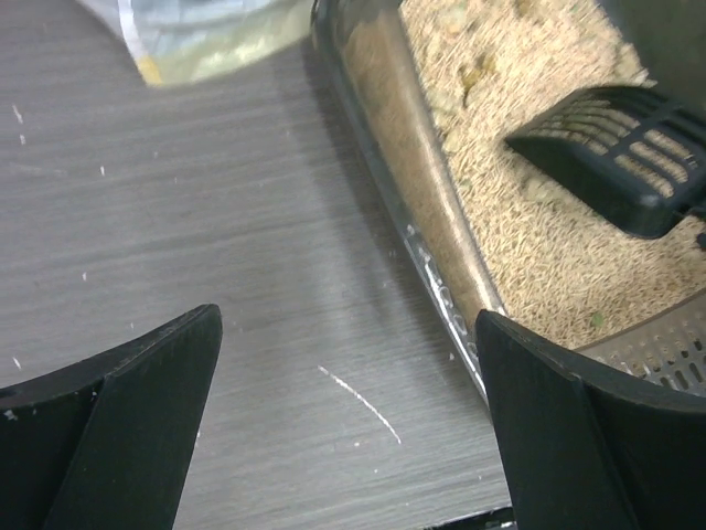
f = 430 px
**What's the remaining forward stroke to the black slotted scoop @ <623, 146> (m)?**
The black slotted scoop @ <623, 146> is 0.138 m ahead.

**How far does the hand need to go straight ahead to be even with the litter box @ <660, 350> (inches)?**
1.6 in from the fingertips.

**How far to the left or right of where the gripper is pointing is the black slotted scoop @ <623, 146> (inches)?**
Probably 6.5 in to the right.

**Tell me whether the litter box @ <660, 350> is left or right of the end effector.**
Going by the photo, right.

